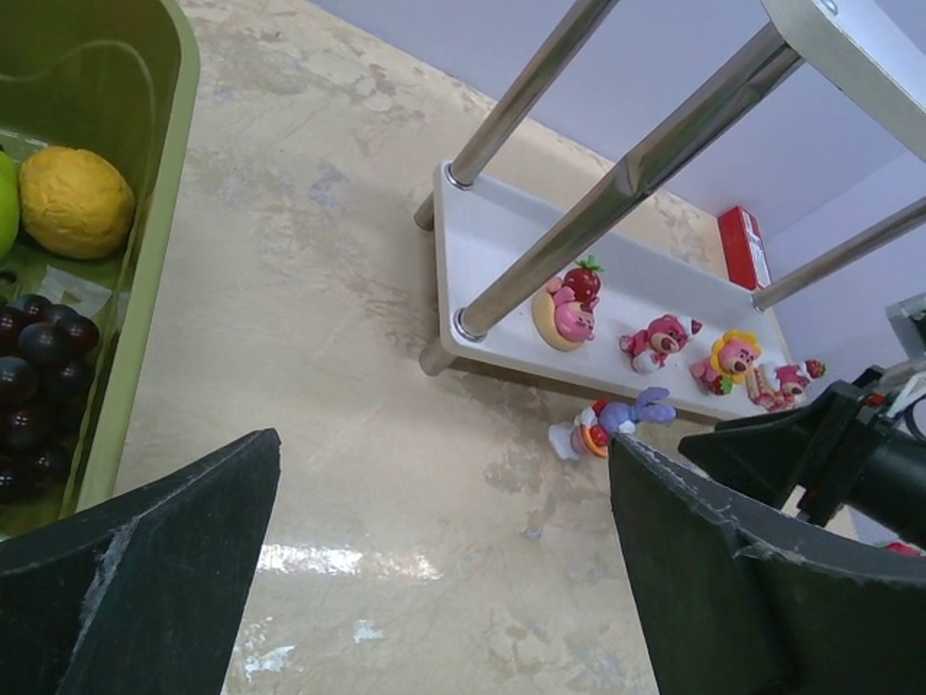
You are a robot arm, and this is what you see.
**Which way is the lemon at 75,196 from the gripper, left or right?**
Left.

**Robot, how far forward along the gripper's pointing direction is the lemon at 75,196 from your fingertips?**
~185 mm.

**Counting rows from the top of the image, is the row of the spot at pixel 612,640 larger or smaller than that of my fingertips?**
Larger.

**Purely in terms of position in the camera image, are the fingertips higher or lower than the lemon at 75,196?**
Lower.

